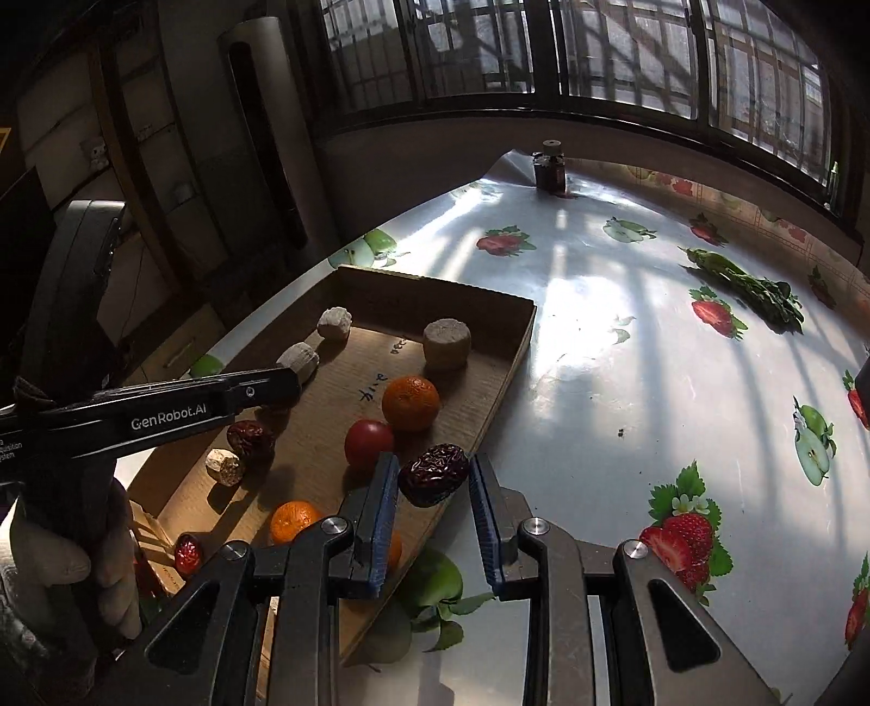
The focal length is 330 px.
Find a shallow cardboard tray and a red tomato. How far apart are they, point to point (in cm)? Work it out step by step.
Shallow cardboard tray: pixel (173, 491), depth ≈ 20.2 cm
Red tomato: pixel (370, 437), depth ≈ 18.6 cm
Gap across the image ≈ 18.6 cm
Depth gap = 20.2 − 18.6 = 1.6 cm
Straight-line distance = √(gap across the image² + depth gap²) = √(18.6² + 1.6²) = 18.7 cm
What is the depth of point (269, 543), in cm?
17.1
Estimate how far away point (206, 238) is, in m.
1.445
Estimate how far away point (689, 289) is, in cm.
27.9
